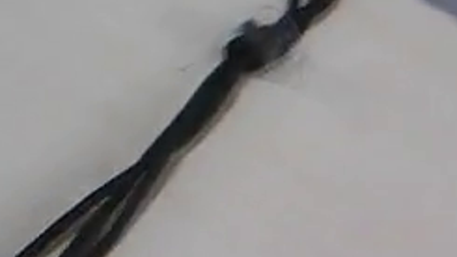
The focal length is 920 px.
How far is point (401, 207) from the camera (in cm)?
51.9
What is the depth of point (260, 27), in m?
0.552
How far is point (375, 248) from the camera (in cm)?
49.8
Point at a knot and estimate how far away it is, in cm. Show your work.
Pixel: (258, 45)
Edges: (251, 21), (274, 62)
Size in pixels = sqrt((274 - 251)^2 + (62 - 21)^2) = 47 px
Physical size: about 2.8 cm
Depth = focal length * physical size / size in pixels = 920 * 2.8 / 47 = 54.8 cm
